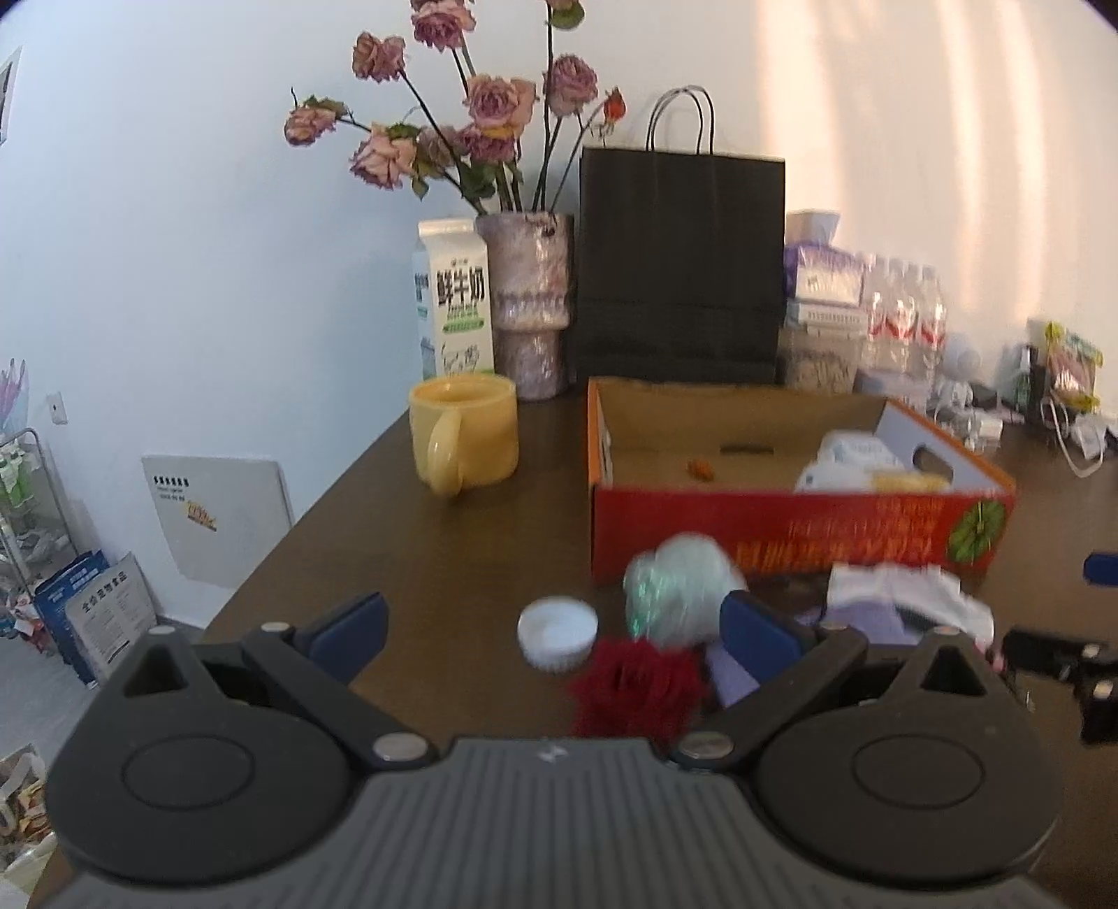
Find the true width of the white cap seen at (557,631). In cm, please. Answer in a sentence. The white cap seen at (557,631) is approximately 4cm in width.
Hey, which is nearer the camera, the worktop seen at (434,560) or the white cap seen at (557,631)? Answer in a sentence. The nearer to the camera, of the worktop seen at (434,560) and the white cap seen at (557,631), is the white cap.
